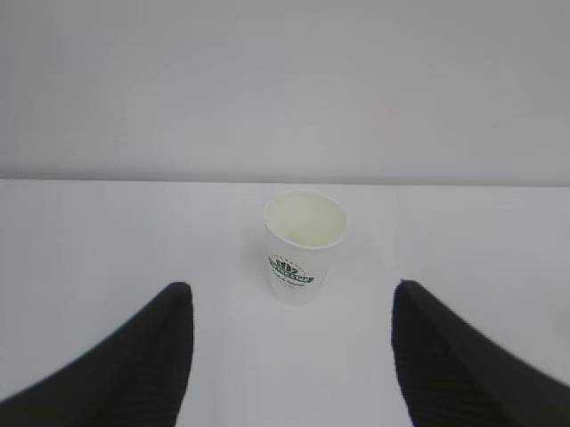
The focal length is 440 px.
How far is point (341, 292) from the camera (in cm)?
52.8
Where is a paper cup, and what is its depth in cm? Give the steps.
Location: (305, 221)
Endpoints: (305, 191), (305, 303)
Span in the image = 303 - 191 = 112 px
Real span ≈ 12.9 cm
Depth = focal length * real span / span in the image = 440 * 12.9 / 112 = 50.7 cm
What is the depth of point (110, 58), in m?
0.539
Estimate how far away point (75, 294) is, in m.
0.491
